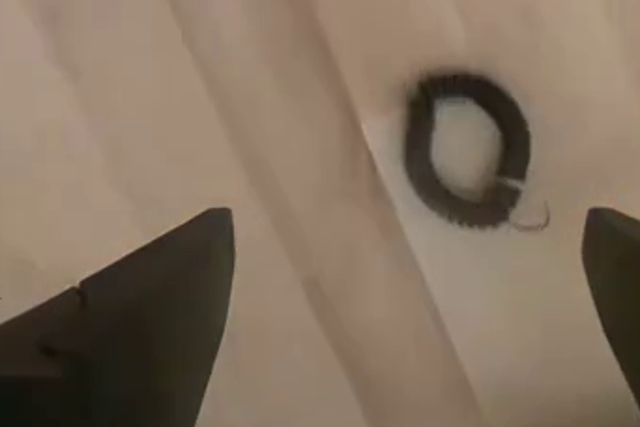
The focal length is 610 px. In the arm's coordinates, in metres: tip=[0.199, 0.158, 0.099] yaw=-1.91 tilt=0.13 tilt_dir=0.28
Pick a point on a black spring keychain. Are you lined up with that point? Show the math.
Black spring keychain: at (468, 152)
Spot straight below the gripper: (411, 103)
Gap right in the image ≈ 0.022 m
Gap up in the image ≈ -0.019 m
Image right, in the arm's axes = (cos(yaw), sin(yaw)) = (cos(-1.91), sin(-1.91)) = (-0.333, -0.943)
Image up, in the arm's axes = (-sin(yaw), cos(yaw)) = (0.943, -0.333)
Move = gap right · image right + gap up · image up = 0.022 · (-0.333, -0.943) + (-0.019) · (0.943, -0.333) = (-0.025, -0.014) m
Goal = tip + move = (0.199, 0.158) + (-0.025, -0.014) = (0.174, 0.144) m
Length of the move = √((-0.025)² + (-0.014)²) = 0.029 m
Lined up (within 0.02 m)? 0.029 ≥ 0.02, so no
